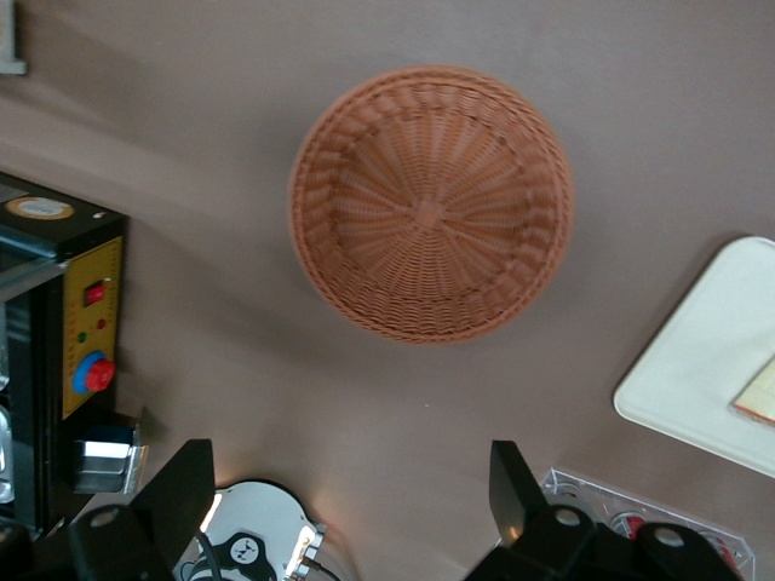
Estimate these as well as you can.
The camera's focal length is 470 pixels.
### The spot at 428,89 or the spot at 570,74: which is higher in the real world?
spot at 428,89

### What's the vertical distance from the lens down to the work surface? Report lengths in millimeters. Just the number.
536

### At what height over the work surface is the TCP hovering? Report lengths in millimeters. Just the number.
411

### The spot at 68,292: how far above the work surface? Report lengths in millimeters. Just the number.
108

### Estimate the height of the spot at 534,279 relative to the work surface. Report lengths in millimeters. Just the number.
52

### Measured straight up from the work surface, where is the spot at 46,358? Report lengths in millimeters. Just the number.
132

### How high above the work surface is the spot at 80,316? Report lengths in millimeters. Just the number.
90

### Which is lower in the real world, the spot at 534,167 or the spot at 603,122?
spot at 603,122

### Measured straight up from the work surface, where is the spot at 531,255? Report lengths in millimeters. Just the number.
32

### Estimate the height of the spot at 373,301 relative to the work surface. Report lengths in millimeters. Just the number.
34

